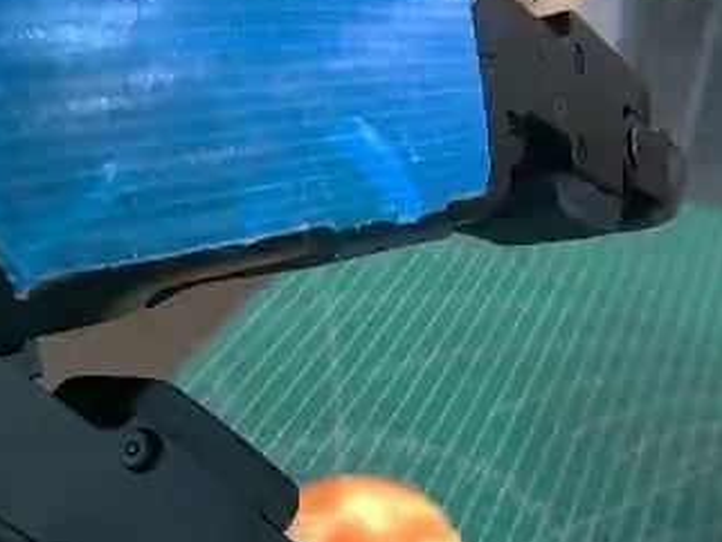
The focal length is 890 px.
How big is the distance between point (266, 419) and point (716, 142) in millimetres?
1281

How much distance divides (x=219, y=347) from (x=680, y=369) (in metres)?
0.215

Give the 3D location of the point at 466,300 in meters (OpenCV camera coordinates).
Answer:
(0.053, 0.015, 0.442)

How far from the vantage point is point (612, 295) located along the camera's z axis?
0.446 m

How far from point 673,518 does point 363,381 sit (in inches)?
5.78

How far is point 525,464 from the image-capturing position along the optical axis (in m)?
0.357

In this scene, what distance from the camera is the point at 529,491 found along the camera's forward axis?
0.345 metres

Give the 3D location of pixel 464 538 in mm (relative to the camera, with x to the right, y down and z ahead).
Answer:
(39, 102, 328)

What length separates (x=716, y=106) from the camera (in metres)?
1.420

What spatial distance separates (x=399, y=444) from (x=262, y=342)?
8.7 centimetres

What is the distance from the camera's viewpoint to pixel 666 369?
402 millimetres

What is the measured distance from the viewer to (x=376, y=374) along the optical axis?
399 millimetres

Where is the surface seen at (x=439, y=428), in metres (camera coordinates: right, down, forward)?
(0.034, 0.067, 0.373)

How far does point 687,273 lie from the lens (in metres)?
0.462

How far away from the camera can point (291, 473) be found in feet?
1.162

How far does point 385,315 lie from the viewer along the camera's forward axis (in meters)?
0.432
